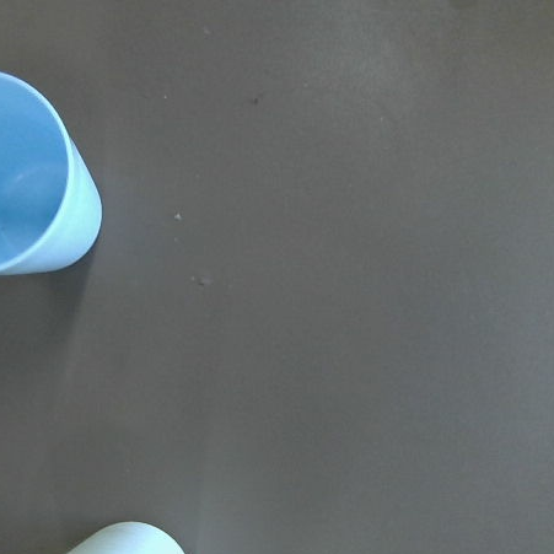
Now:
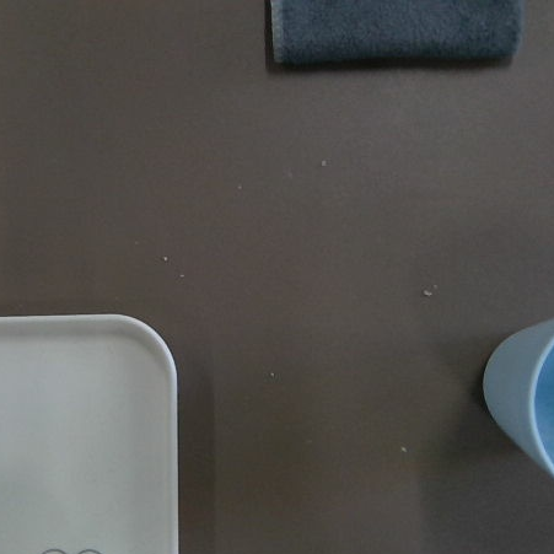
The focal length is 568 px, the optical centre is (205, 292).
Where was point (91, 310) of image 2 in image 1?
out of view
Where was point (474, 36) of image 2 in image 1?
out of view
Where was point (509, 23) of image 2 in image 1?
out of view
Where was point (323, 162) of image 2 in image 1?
out of view
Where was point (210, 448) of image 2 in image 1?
out of view
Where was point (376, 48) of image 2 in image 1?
out of view
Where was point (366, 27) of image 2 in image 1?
out of view
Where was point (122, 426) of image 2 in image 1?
out of view
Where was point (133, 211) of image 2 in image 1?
out of view
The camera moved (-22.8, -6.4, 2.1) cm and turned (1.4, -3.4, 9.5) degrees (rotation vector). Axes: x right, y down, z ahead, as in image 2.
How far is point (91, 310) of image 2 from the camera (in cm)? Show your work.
Same point in image 1: out of view, so can't triangulate
Depth ≈ 30.8 cm
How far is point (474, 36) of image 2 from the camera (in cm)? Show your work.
Same point in image 1: out of view, so can't triangulate
Depth ≈ 27.7 cm
